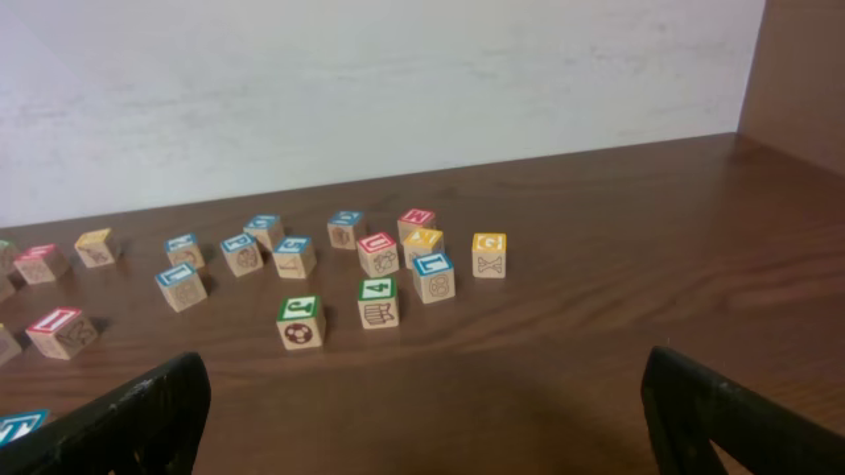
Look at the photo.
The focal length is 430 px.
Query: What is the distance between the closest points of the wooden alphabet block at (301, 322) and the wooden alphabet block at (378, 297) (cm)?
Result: 2.9
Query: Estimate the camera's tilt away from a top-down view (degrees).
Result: 59
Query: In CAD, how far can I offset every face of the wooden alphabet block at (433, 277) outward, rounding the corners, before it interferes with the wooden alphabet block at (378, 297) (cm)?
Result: 2.1
